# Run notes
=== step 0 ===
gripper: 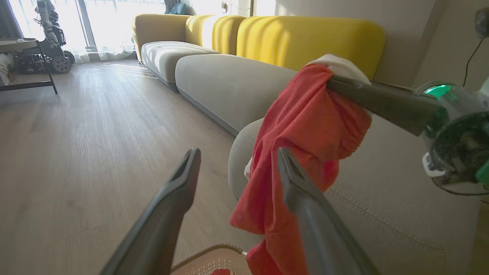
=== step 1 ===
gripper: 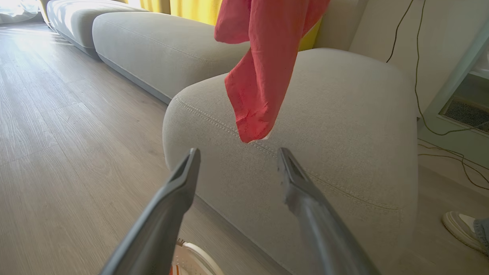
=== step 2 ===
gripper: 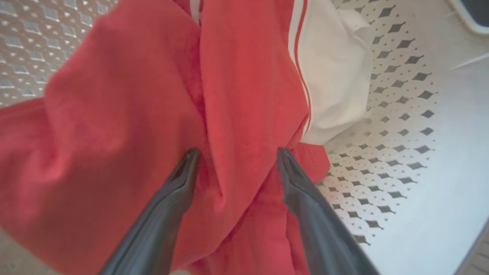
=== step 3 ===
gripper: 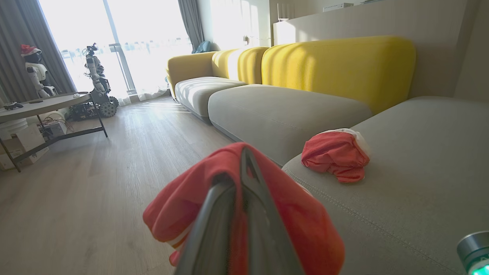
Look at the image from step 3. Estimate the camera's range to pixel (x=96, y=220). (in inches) 37.9 inches
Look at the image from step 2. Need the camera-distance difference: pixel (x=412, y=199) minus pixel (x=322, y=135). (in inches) -2.2 inches
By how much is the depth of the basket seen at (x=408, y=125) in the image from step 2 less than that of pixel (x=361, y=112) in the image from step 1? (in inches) 11.4 inches
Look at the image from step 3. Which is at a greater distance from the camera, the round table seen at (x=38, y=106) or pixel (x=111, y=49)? pixel (x=111, y=49)
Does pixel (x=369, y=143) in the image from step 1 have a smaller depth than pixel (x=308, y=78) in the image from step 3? yep
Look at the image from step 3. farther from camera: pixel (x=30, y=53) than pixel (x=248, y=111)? yep
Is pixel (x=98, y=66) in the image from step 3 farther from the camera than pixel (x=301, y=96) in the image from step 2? yep
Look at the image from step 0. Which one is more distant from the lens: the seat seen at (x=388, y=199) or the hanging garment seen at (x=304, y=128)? the seat
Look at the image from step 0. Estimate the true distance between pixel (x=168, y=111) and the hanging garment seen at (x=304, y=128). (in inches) 58.0 inches
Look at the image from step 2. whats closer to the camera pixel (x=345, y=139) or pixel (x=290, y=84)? pixel (x=290, y=84)
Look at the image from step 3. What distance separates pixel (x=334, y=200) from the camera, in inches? 18.7 inches
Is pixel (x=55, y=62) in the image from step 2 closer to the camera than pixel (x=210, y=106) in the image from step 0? yep
